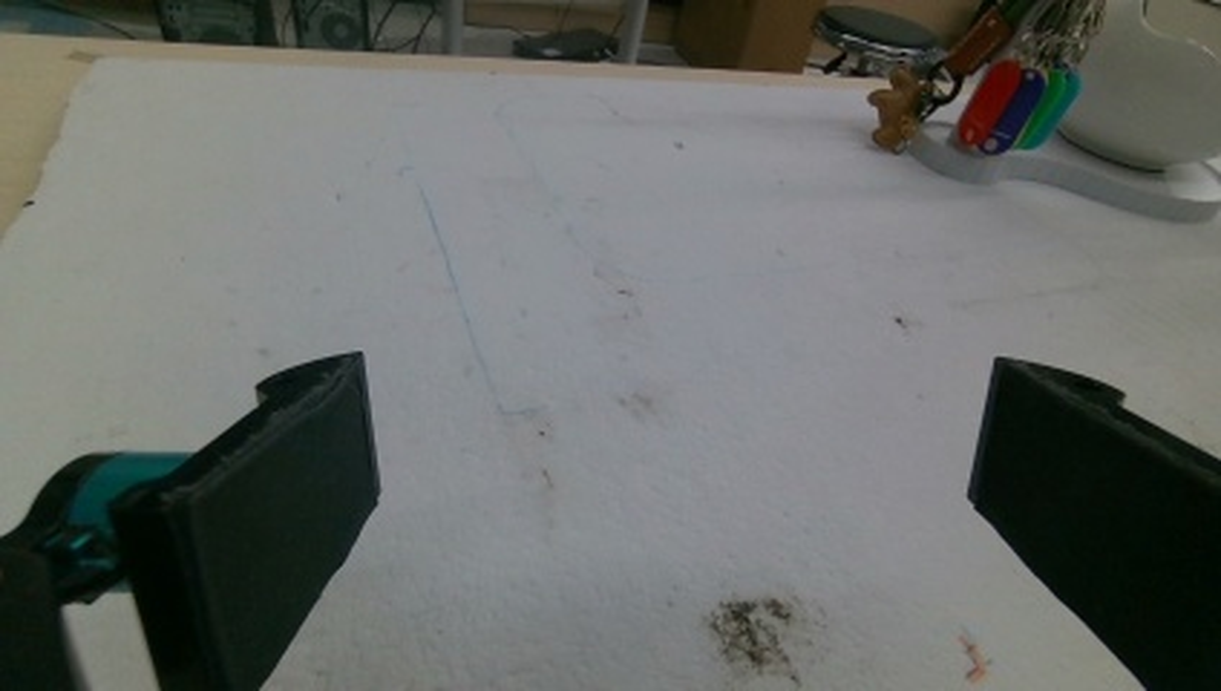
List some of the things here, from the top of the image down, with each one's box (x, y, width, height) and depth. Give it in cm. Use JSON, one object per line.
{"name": "bunch of keys", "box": [870, 0, 236, 155], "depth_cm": 34.6}
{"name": "red key tag", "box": [959, 60, 63, 87], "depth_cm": 35.4}
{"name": "green key tag", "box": [1017, 66, 63, 84], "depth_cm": 34.4}
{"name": "brown bear figurine", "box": [867, 66, 60, 89], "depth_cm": 38.5}
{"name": "gray curved stand", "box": [910, 121, 311, 101], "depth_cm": 40.4}

